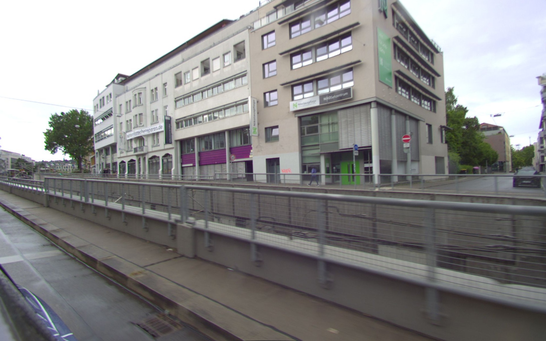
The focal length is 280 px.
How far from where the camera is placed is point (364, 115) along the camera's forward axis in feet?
76.5

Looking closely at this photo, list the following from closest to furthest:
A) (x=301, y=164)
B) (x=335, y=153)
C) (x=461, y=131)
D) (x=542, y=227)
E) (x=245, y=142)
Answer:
(x=542, y=227), (x=335, y=153), (x=301, y=164), (x=245, y=142), (x=461, y=131)

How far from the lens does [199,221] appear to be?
713 inches

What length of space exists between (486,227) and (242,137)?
33.6m

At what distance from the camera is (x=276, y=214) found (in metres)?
13.8

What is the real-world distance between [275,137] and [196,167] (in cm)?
1421

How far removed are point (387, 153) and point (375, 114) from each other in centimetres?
381

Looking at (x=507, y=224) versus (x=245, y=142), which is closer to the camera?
(x=507, y=224)

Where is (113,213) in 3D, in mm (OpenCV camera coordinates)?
(-3689, 1020, 6739)

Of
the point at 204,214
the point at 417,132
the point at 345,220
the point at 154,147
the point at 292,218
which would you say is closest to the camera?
the point at 345,220

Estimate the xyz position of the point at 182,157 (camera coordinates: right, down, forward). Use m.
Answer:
(-12.58, -1.66, 41.52)

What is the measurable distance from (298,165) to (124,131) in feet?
129

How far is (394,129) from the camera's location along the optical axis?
83.9 feet

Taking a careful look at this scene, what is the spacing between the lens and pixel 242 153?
33.2 meters

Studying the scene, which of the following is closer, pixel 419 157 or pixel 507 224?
pixel 507 224

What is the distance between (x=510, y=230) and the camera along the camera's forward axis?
804 cm

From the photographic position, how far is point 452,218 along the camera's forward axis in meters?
8.96

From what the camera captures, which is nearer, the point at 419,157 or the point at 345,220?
the point at 345,220

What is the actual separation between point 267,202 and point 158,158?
36107 millimetres

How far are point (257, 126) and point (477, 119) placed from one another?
182 feet

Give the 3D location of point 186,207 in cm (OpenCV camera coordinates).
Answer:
(-556, 251, 1908)

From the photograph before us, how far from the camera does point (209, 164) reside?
37.4 m

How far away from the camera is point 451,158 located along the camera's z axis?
1668 inches
